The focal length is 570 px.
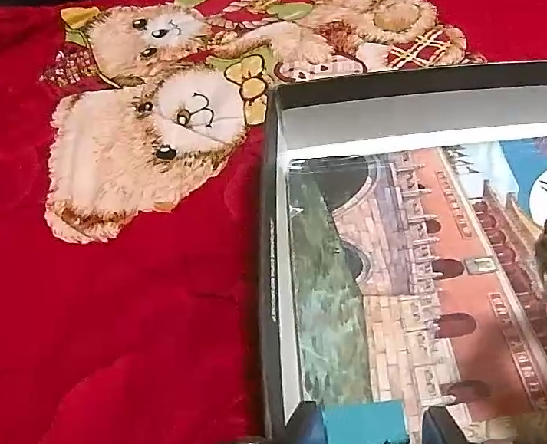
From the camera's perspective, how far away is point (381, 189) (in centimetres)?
25.7

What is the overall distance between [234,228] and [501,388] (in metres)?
0.141

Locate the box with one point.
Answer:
(538, 87)

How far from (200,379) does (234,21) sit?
30.6 cm

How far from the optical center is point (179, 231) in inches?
10.61

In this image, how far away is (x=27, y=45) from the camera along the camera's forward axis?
0.445 metres

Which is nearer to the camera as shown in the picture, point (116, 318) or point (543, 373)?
point (543, 373)

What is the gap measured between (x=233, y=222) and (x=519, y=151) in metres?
0.143

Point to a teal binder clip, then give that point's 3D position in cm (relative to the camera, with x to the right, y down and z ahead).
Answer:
(365,429), at (2.7, 6.4, 16.8)

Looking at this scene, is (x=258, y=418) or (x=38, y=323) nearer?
(x=258, y=418)

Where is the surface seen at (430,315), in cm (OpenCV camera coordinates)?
(5.9, 3.5, 20.7)

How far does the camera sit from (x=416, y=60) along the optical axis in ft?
1.156

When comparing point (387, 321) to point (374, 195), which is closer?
point (387, 321)

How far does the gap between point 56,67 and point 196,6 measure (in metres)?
0.127

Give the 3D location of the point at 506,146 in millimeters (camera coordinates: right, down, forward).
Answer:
(113, -39, 264)

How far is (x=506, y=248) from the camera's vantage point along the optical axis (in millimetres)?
223

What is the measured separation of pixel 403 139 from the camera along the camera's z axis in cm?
27.8

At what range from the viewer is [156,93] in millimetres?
360

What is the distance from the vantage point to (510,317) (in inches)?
7.86

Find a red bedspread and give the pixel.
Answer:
[1,328]
